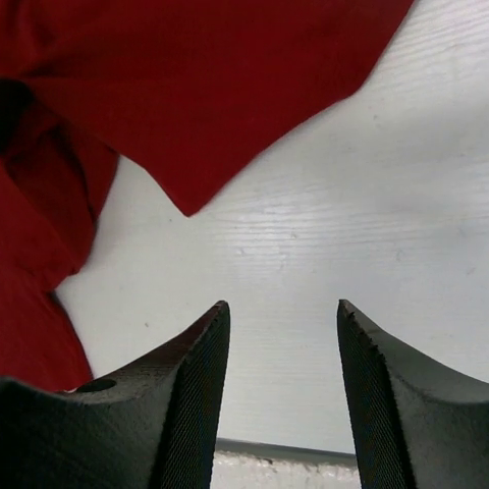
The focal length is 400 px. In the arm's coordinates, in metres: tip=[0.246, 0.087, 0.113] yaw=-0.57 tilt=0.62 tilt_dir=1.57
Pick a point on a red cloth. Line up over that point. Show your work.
Red cloth: at (185, 86)
Spot straight below the gripper: (349, 222)
Gap right in the picture ~ -0.100 m
Gap up in the picture ~ 0.077 m
Picture right, in the arm's axes = (cos(yaw), sin(yaw)) = (cos(-0.57), sin(-0.57)) = (0.842, -0.540)
Picture up, in the arm's axes = (-sin(yaw), cos(yaw)) = (0.540, 0.842)
Move = gap right * picture right + gap up * picture up = -0.100 * (0.842, -0.540) + 0.077 * (0.540, 0.842) = (-0.043, 0.119) m
New position = tip + move = (0.246, 0.087) + (-0.043, 0.119) = (0.203, 0.206) m
Length of the move = sqrt((-0.043)**2 + 0.119**2) = 0.127 m
Lined up already (within 0.02 m)? 0.127 >= 0.02, so no
